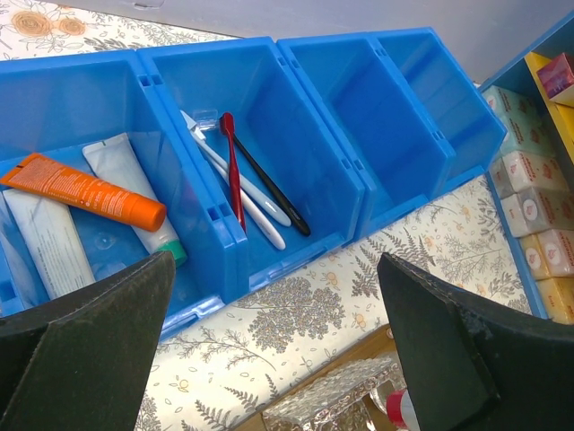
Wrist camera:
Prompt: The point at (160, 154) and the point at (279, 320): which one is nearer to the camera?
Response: The point at (160, 154)

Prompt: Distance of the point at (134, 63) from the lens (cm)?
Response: 30.6 cm

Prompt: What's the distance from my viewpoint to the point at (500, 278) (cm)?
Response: 54.8 cm

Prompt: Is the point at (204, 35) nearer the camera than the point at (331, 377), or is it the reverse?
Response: The point at (331, 377)

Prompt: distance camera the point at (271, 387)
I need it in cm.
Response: 35.2 cm

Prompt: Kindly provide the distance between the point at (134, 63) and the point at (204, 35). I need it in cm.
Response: 24.5 cm

